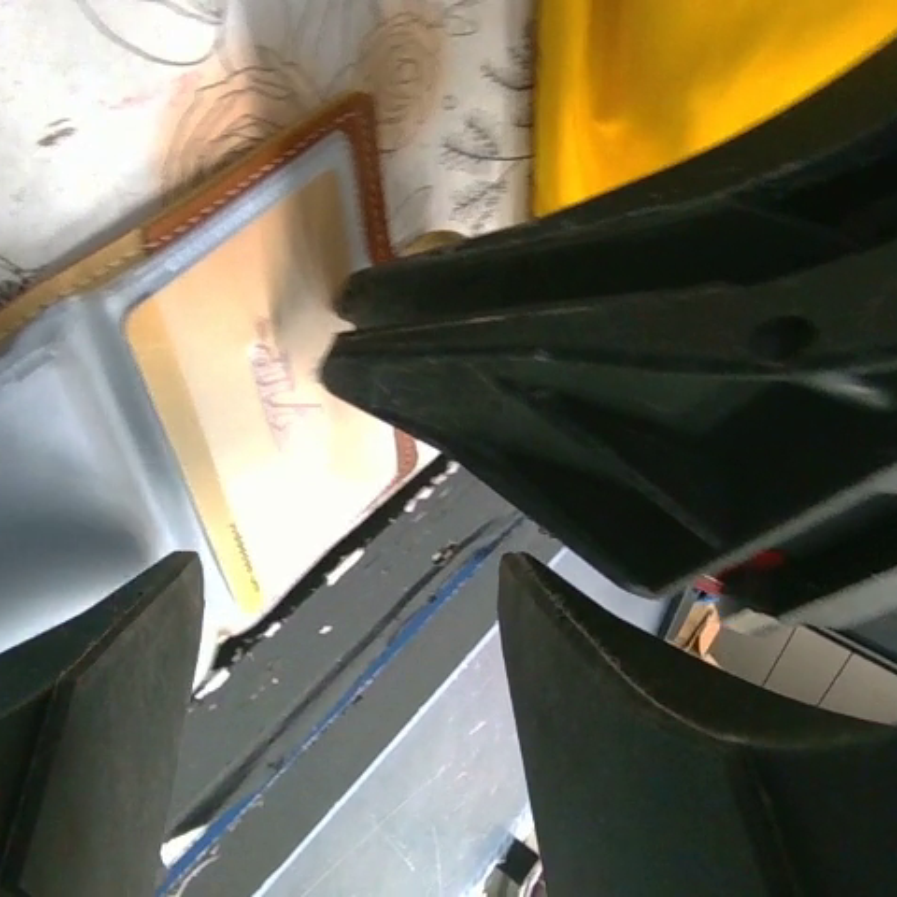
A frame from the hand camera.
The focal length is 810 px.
Report the distance the tan credit card lies ahead of the fingertips along the gripper's heading. I need it in centimetres.
Approx. 3.2 cm.

Is the tan credit card leftwards compared to the claw?
Yes.

